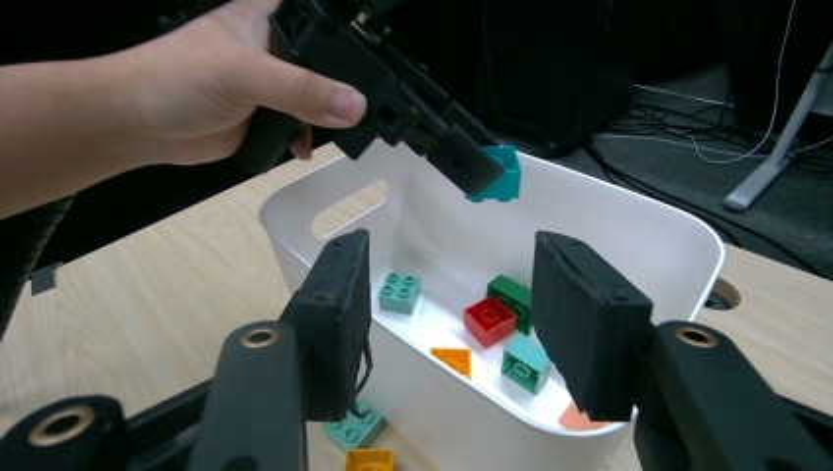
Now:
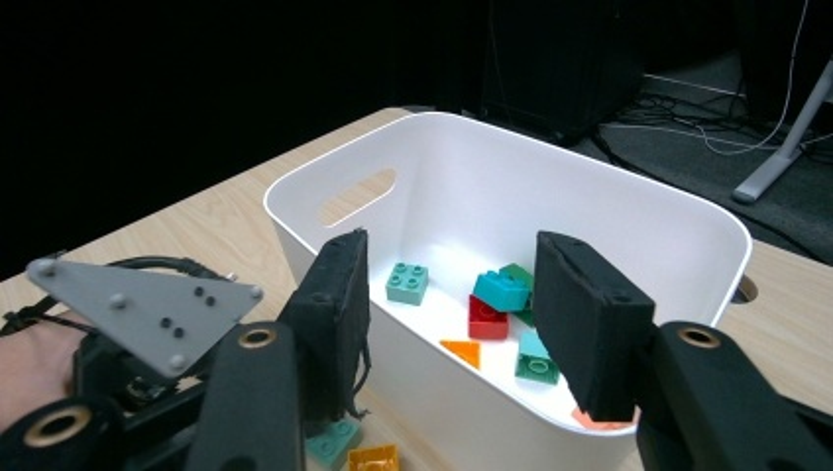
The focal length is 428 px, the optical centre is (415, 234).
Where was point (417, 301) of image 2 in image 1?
[409, 310]
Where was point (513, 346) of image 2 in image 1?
[500, 353]
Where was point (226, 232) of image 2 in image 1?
[222, 243]
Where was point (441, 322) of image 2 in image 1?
[431, 331]
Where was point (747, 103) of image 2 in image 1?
[736, 112]
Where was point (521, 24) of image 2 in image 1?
[514, 37]
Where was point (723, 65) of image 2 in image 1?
[713, 76]
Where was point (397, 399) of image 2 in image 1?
[389, 406]
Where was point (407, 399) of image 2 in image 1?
[398, 406]
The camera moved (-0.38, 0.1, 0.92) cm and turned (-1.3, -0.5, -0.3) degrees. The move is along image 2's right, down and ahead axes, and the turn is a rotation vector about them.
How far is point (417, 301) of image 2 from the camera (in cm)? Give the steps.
Match in image 1: (409, 310)
Lens distortion: small
With the camera's turn undone = (409, 310) rotated by (1.3, 0.5, 0.3) degrees = (412, 300)
Parallax in x = 412 - 417 = -5 px, too small to triangulate
Depth ~ 38.3 cm
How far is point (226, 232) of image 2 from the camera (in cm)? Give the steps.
Match in image 1: (222, 243)
Lens distortion: small
With the camera's turn undone = (222, 243) rotated by (1.3, 0.5, 0.3) degrees = (226, 232)
Parallax in x = 226 - 226 = 0 px, too small to triangulate
Depth ~ 49.6 cm
